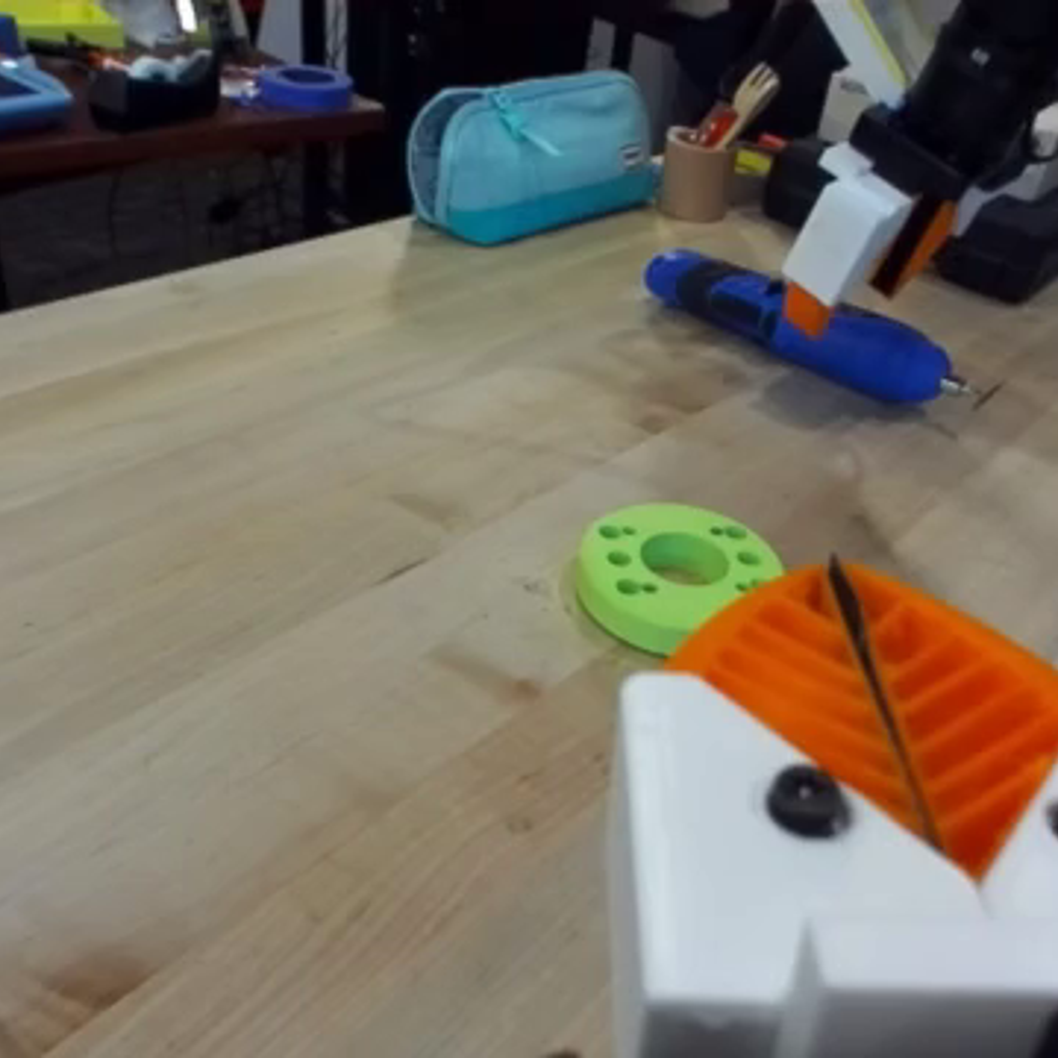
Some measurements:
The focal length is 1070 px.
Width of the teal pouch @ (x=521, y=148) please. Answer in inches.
~4 inches.
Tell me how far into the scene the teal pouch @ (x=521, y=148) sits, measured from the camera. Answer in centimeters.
~73 centimeters.
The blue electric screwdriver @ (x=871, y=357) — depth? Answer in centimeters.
~61 centimeters.
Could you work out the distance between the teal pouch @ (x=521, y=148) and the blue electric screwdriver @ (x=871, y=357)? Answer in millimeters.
~290 millimeters.
